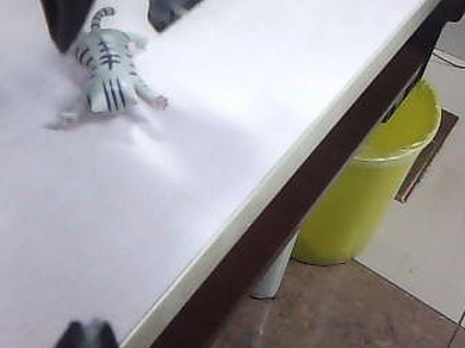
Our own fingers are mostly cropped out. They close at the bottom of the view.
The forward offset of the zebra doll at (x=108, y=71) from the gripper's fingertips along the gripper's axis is 16.3 cm.
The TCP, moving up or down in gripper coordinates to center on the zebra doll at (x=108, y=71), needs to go 3.9 cm down.
